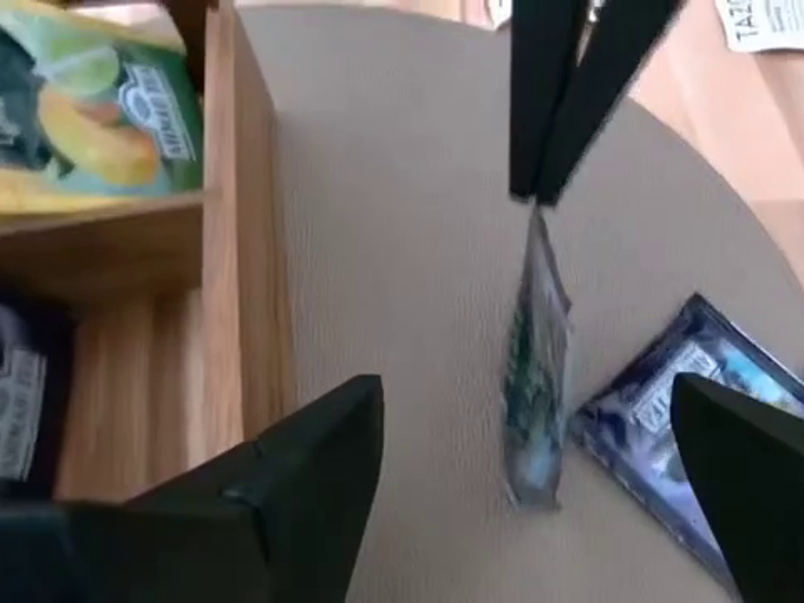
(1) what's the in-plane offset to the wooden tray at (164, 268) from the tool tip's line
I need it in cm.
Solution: left: 10.5 cm, up: 1.1 cm
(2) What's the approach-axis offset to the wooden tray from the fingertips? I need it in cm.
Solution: 5.8 cm
